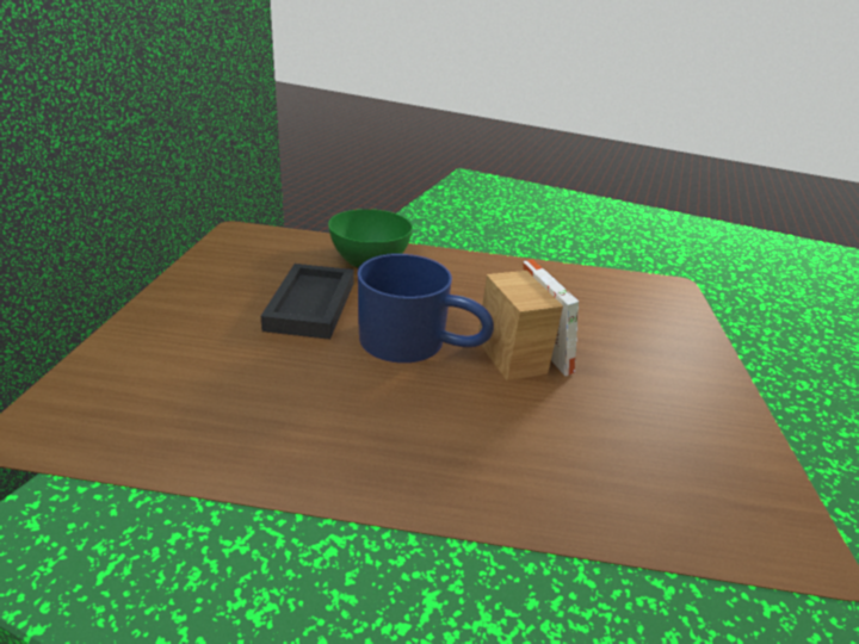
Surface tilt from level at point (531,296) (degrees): 0
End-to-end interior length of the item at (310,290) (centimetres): 8.6
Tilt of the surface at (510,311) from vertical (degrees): 1
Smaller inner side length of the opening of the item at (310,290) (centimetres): 4.4
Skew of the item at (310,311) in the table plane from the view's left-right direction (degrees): 85
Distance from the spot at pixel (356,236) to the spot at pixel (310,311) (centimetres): 15.8
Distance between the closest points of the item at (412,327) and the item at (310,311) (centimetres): 2.2
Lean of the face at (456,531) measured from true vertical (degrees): 89
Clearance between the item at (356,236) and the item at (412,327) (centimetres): 7.1
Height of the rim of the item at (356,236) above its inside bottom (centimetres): 3.6
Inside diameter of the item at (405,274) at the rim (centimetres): 7.3
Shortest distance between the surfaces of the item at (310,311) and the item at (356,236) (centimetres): 1.8
